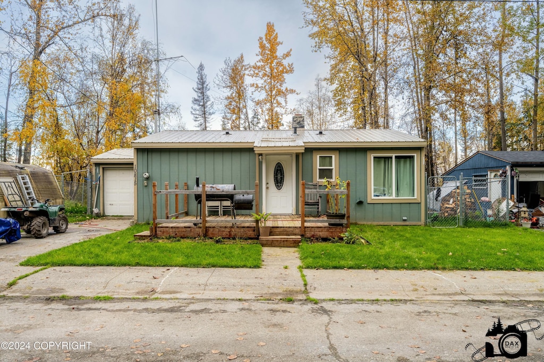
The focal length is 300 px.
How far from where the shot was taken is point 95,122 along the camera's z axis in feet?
56.4

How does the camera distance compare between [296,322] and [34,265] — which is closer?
[296,322]

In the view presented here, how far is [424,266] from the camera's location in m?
5.28

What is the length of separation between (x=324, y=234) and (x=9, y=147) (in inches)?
782

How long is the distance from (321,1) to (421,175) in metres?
11.8

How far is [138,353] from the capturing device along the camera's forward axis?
266cm

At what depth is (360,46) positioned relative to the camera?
16.6 meters

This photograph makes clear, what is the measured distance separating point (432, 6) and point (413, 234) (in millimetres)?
13970

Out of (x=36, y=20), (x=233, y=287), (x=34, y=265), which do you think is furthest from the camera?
(x=36, y=20)

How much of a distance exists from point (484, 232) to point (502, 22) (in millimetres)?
15045

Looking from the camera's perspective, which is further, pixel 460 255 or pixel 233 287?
pixel 460 255

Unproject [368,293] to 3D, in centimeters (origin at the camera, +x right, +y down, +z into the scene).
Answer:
(138, 160, 424)

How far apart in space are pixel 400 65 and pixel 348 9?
4.21 meters

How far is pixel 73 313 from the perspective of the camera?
352cm

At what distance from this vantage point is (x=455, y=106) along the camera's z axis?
1552cm

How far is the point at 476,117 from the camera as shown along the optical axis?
1695 cm

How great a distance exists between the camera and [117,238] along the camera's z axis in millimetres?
7492

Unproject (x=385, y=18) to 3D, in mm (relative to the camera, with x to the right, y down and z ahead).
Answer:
(6186, -8880, 16266)

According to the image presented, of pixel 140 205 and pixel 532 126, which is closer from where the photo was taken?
pixel 140 205

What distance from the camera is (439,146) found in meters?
26.9

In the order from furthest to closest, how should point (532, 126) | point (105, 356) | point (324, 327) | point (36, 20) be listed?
point (532, 126)
point (36, 20)
point (324, 327)
point (105, 356)

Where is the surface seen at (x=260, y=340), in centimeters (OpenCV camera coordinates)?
(-11, 156, 292)

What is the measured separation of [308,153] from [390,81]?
34.2ft
